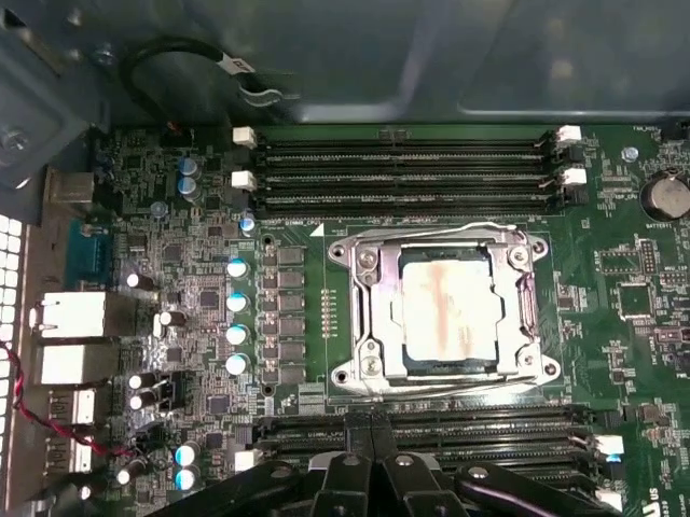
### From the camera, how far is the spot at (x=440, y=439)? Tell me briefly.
Roughly 18 cm.

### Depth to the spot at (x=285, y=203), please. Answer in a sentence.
The depth is 20 cm.

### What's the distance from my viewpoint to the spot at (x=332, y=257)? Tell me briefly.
Looks like 19 cm.

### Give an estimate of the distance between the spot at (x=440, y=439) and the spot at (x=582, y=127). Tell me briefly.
Somewhere around 17 cm.

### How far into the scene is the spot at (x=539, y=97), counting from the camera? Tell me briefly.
Roughly 19 cm.

